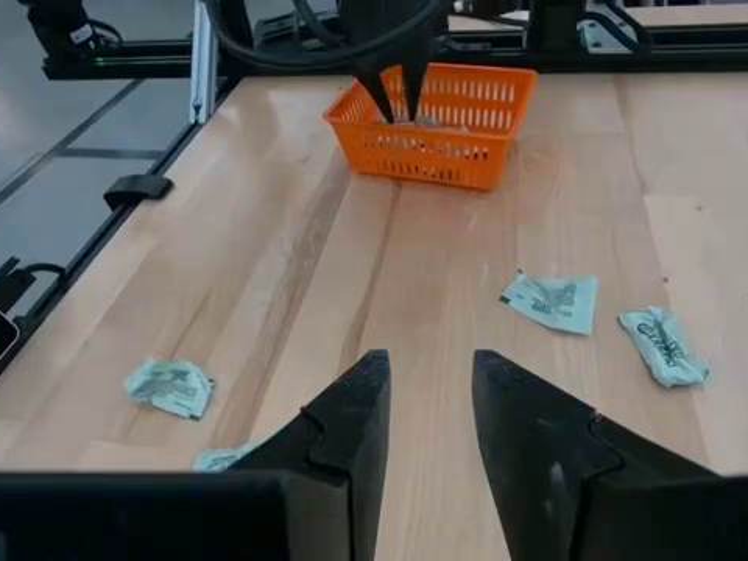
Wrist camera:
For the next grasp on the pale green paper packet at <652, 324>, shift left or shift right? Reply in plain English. With the gripper as reference, the pale green paper packet at <652, 324> sits to the right.
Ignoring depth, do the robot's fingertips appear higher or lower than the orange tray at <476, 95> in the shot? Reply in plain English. The robot's fingertips are lower in the shot.
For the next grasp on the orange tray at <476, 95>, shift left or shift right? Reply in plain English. With the gripper as reference, the orange tray at <476, 95> sits to the right.
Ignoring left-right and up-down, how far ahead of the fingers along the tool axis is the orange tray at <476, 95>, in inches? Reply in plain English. For the fingertips to be even with the orange tray at <476, 95>, the arm must advance 15.2 inches.
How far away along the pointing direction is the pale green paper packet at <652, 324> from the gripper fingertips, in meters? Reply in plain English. Along where the gripper points, the separation between its tips and the pale green paper packet at <652, 324> is 0.174 meters.
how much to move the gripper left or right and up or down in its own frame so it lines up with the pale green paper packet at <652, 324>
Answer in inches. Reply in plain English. To center the pale green paper packet at <652, 324> on the tool axis, the gripper moves 5.8 inches right and 2.7 inches down.
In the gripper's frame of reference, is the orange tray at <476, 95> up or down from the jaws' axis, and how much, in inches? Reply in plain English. The TCP, moving up or down in the end effector's frame to center on the orange tray at <476, 95>, needs to go 2.2 inches up.
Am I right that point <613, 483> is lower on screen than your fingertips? Yes.
